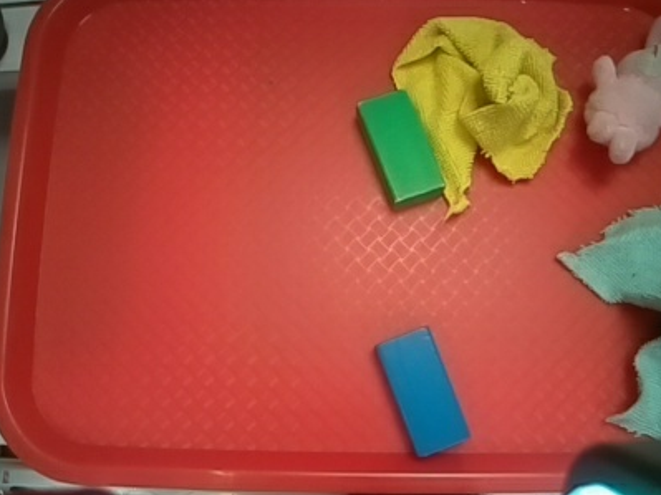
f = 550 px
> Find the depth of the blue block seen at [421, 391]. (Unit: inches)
10.7 inches
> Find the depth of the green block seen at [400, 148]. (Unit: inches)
11.3 inches
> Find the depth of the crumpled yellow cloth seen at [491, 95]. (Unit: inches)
11.0 inches
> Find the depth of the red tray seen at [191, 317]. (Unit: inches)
11.2 inches
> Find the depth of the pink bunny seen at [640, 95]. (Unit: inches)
11.2 inches
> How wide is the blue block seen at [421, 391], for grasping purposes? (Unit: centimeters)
3.0 centimeters
